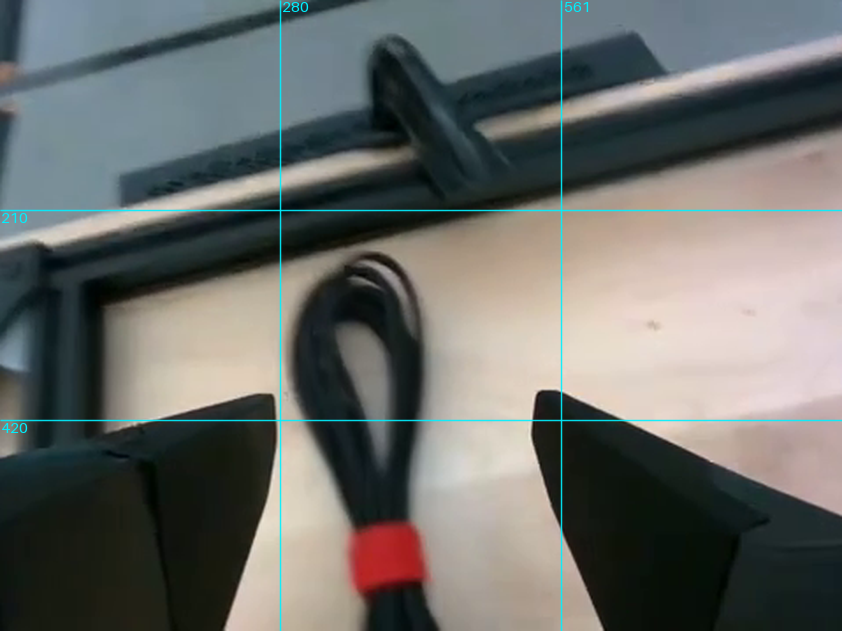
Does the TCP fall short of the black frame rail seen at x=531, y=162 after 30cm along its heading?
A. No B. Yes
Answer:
A.
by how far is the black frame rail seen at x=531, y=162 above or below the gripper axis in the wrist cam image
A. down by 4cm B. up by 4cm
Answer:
B.
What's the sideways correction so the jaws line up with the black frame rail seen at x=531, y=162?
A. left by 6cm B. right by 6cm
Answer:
B.
